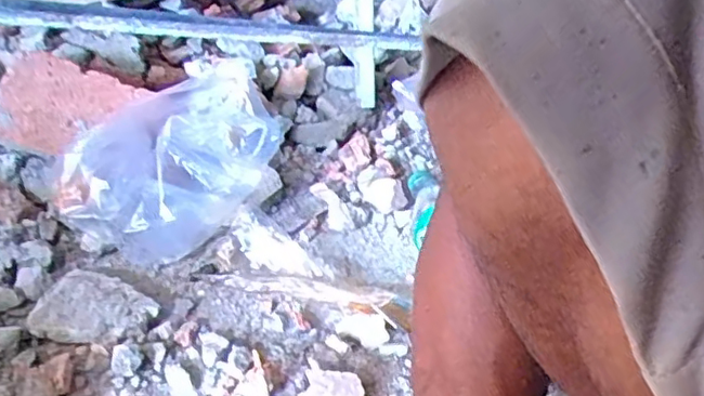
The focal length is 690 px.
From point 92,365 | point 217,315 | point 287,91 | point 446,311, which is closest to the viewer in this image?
point 446,311

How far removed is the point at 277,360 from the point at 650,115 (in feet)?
1.684

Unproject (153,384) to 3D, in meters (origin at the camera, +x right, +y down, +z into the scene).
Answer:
(-0.162, 0.152, 0.559)

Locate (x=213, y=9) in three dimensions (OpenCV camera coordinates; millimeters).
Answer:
(-197, -270, 977)

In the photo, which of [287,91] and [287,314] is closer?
[287,314]

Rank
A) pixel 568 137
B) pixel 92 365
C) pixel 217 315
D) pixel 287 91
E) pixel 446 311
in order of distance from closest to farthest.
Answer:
1. pixel 568 137
2. pixel 446 311
3. pixel 92 365
4. pixel 217 315
5. pixel 287 91

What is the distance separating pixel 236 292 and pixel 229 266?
0.097 ft

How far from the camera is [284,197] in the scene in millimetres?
809

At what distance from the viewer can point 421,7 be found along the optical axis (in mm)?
1396

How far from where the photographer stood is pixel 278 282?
0.667m

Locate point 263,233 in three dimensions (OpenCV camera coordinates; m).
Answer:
(-0.090, 0.036, 0.696)

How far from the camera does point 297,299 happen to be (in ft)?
2.158

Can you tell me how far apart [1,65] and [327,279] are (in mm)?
386

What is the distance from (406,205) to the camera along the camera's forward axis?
2.689 feet

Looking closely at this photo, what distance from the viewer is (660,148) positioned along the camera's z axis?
5.01 inches

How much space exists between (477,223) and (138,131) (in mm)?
563

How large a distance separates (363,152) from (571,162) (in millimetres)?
772

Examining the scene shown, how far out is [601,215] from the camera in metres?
0.136

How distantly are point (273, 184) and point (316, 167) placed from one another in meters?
0.111

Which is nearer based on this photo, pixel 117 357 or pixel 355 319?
pixel 117 357

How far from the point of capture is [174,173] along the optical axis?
0.694m

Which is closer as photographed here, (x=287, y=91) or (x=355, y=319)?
(x=355, y=319)

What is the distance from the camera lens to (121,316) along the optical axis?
1.921 ft
